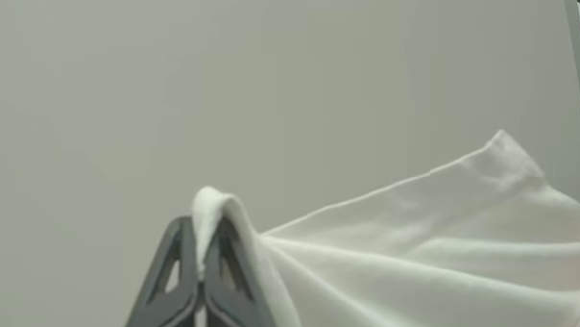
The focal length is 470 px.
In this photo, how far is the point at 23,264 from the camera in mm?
349

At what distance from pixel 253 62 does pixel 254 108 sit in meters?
0.040

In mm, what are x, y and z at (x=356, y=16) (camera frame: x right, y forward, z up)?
(61, 487, 140)

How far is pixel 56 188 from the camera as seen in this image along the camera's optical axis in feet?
1.145

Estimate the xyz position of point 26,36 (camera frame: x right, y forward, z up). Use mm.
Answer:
(-196, 327, 98)

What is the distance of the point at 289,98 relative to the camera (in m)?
0.449

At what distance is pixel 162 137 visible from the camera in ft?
1.265

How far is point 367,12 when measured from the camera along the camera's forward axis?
0.494m

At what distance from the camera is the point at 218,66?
1.314 ft

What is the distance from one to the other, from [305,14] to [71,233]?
0.287 m

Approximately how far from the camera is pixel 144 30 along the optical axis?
36.2cm

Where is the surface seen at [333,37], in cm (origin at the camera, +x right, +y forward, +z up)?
(3.9, 47.4, 11.9)

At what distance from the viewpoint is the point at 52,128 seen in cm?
33.1

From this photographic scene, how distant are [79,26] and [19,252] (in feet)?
0.612

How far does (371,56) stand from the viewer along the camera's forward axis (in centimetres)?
50.4
